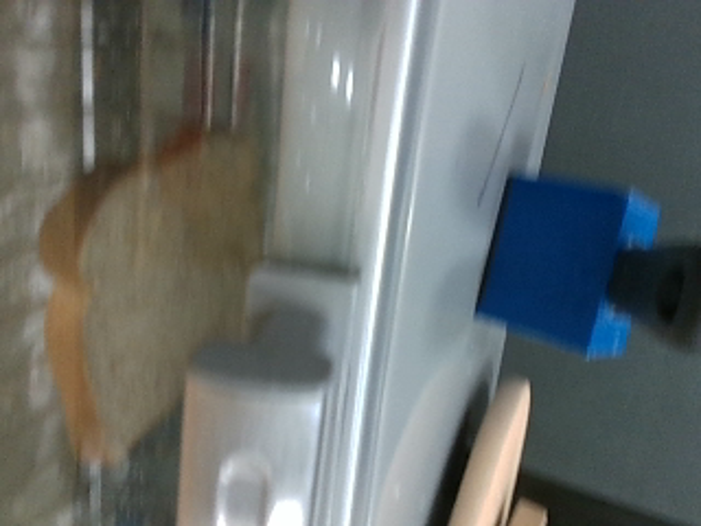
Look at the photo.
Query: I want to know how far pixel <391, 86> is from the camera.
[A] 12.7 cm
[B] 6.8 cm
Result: [A]
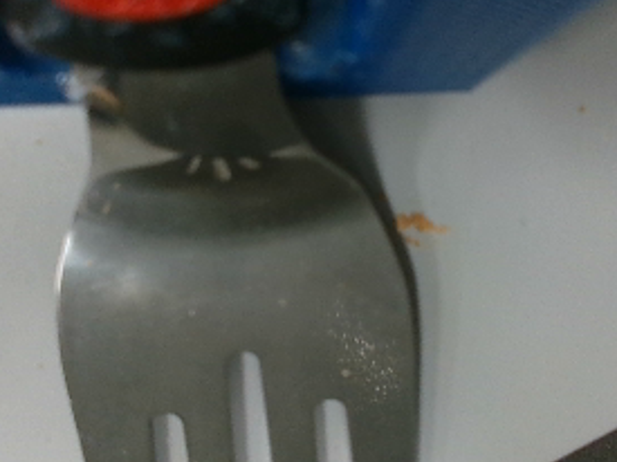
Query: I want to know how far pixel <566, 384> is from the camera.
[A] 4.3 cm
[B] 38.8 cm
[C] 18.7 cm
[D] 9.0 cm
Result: [D]
